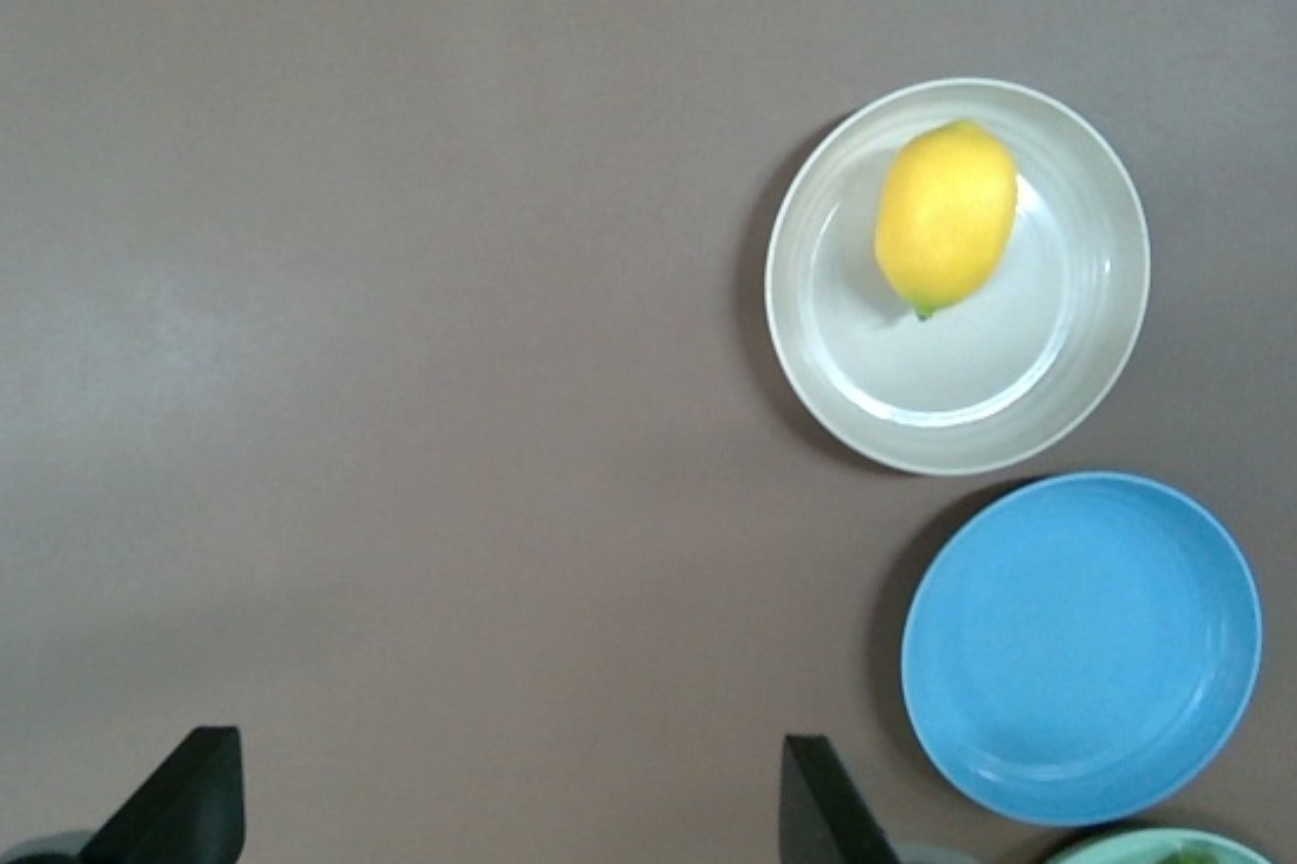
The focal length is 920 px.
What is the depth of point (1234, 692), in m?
0.50
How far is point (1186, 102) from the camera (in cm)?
47.5
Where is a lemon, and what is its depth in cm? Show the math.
Location: (943, 214)
Edge pixels: (914, 307), (975, 125)
Size in the image = √((975 − 914)² + (307 − 125)²) = 192 px
Real size ≈ 8.6 cm
Distance from the camera = focal length × real size ÷ size in the image = 920 × 8.6 ÷ 192 = 41.2 cm
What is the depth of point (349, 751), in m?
0.51
